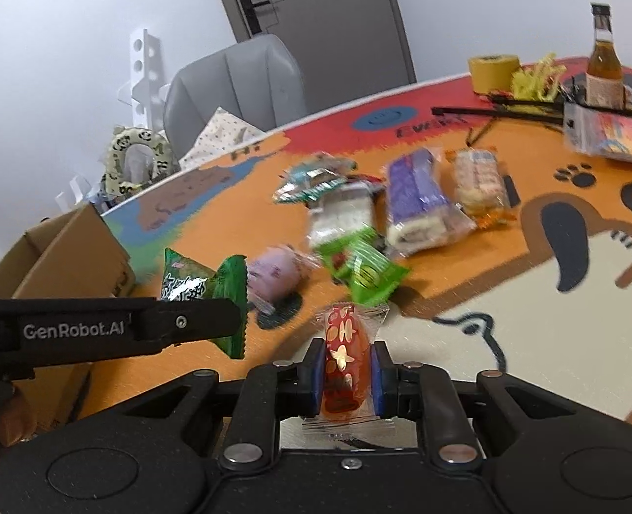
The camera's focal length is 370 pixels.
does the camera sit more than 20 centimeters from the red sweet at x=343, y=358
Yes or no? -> no
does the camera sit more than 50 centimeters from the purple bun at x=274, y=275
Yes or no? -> no
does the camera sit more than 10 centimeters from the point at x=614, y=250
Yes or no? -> yes
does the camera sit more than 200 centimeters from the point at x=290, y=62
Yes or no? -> no
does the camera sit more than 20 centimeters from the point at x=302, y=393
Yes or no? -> no
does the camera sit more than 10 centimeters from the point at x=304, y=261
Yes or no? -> yes
